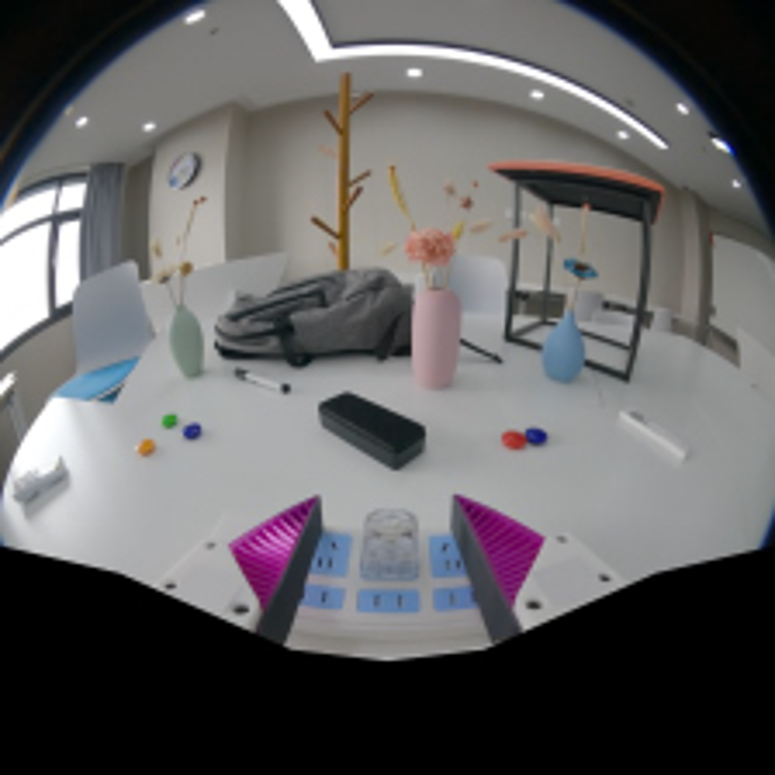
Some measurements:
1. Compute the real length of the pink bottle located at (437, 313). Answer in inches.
roughly 5.7 inches
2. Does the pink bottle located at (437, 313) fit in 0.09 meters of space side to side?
yes
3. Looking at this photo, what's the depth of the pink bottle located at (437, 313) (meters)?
roughly 0.434 meters
